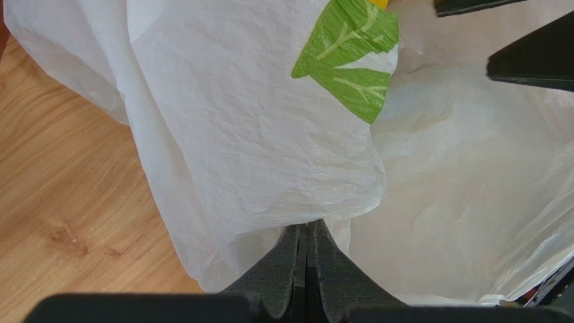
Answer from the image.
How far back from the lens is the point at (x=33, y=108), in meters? 0.258 m
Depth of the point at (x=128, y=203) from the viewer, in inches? 10.7 in
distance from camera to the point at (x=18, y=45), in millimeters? 255 mm
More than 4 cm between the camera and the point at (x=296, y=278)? Yes
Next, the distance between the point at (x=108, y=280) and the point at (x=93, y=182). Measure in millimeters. 69 mm
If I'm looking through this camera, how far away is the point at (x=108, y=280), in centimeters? 27.3 cm
